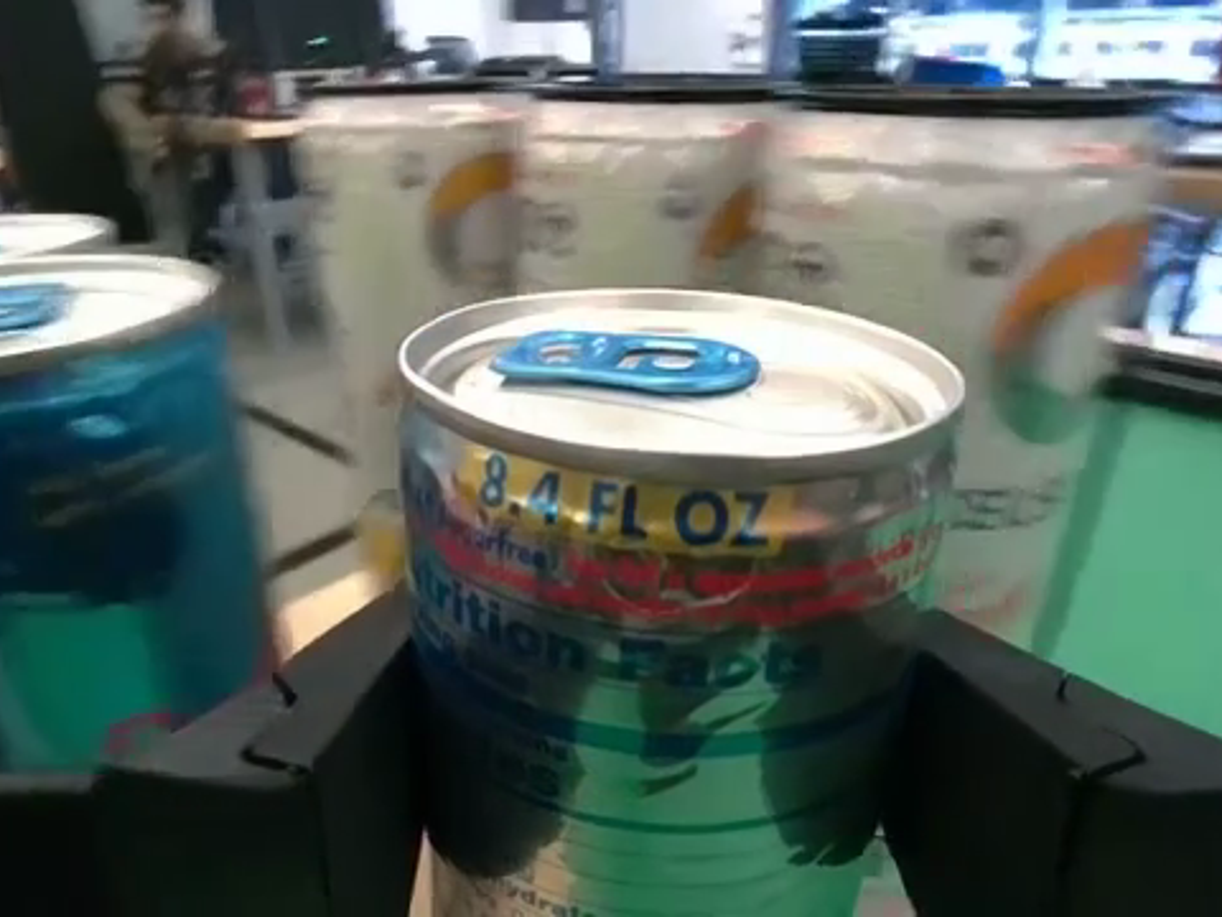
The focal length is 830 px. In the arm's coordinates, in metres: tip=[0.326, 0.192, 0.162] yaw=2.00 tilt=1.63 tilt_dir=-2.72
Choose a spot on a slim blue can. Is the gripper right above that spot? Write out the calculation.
Slim blue can: at (673, 587)
Where the gripper would land: (641, 612)
Error right in the picture ≈ -0.002 m
Error up in the picture ≈ -0.041 m (measured in the arm's xy plane; from this camera angle, the point appears above the landing spot)
Picture right, in the arm's axes = (cos(yaw), sin(yaw)) = (cos(2.00), sin(2.00)) = (-0.416, 0.909)
Picture up, in the arm's axes = (-sin(yaw), cos(yaw)) = (-0.909, -0.416)
Move = error right × picture right + error up × picture up = -0.002 × (-0.416, 0.909) + (-0.041) × (-0.909, -0.416) = (0.038, 0.015) m
Goal = tip + move = (0.326, 0.192) + (0.038, 0.015) = (0.364, 0.207) m
Distance to move = √(0.038² + 0.015²) = 0.041 m
Lined up (within 0.02 m)? 0.041 ≥ 0.02, so no
